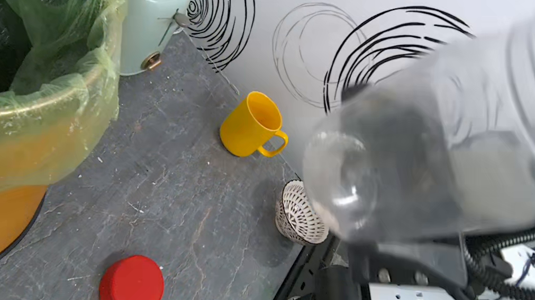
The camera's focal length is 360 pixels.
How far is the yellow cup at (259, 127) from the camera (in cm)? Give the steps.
Actual span ≈ 11.5 cm
Edges: (234, 155), (278, 108)
Span in the image = √((278 - 234)² + (155 - 108)²) = 64 px
Distance = focal length × actual span / span in the image = 360 × 11.5 / 64 = 64.7 cm
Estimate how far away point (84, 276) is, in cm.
41.5
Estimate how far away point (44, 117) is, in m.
0.204
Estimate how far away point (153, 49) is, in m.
0.567
